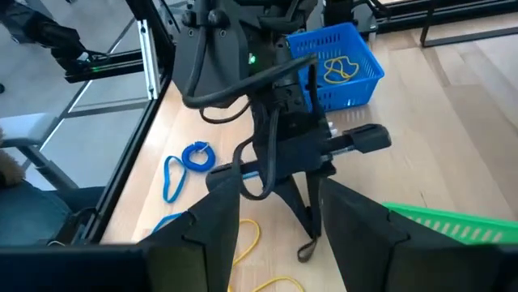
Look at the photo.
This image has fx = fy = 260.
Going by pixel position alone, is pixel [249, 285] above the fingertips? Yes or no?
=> No.
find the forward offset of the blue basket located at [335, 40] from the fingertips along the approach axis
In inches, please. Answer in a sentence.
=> Moving straight along its axis, the tool tip reaches the level of the blue basket located at [335, 40] after 15.3 inches.
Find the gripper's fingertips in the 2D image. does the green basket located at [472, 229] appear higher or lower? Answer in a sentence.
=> In the 2D image, the green basket located at [472, 229] appears lower than the gripper's fingertips.
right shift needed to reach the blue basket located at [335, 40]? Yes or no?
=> Yes
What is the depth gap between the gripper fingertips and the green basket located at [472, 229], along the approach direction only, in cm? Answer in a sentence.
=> For the fingertips to be even with the green basket located at [472, 229], the arm must advance 8.2 centimetres.
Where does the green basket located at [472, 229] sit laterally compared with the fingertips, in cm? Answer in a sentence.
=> The lateral shift required before the jaws line up with the green basket located at [472, 229] is 16.7 centimetres right.
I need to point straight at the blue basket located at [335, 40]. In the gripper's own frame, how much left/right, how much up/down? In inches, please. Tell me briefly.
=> Move the gripper 4.8 inches right and 2.5 inches up.
